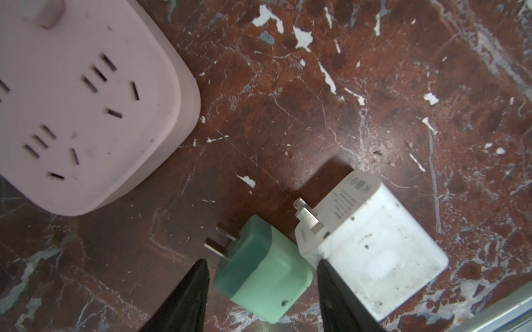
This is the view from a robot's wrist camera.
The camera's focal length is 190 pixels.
The side of the gripper that the pink power strip at column 86, row 100 is on is the left.
To aim the arm at the white charger at column 371, row 252, jog it five centimetres right and one centimetre up.
The distance from the camera to the pink power strip at column 86, row 100 is eight centimetres.
Distance from the fingertips to the green two-pin plug at column 262, row 270: one centimetre.
